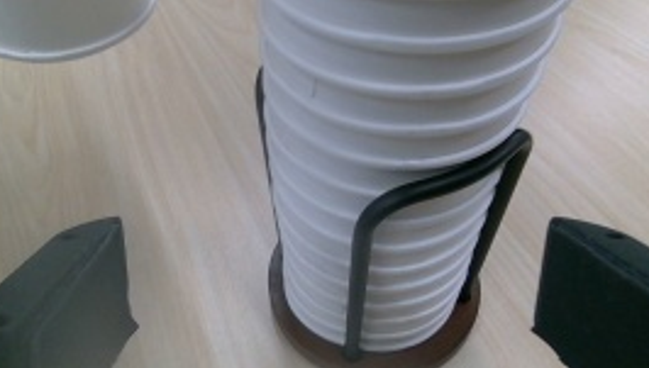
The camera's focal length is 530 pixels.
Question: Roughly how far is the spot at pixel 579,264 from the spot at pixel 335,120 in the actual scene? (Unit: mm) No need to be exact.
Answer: 79 mm

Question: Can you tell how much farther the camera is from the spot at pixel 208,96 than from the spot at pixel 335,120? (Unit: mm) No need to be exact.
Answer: 240 mm

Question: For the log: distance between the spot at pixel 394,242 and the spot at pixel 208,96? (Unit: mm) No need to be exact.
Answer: 249 mm

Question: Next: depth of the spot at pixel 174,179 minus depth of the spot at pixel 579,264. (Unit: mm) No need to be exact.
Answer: 250 mm

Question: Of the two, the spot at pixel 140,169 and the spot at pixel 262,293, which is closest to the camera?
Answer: the spot at pixel 262,293

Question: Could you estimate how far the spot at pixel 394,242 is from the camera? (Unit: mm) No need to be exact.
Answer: 183 mm

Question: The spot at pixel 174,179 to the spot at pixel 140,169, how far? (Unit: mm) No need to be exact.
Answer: 26 mm

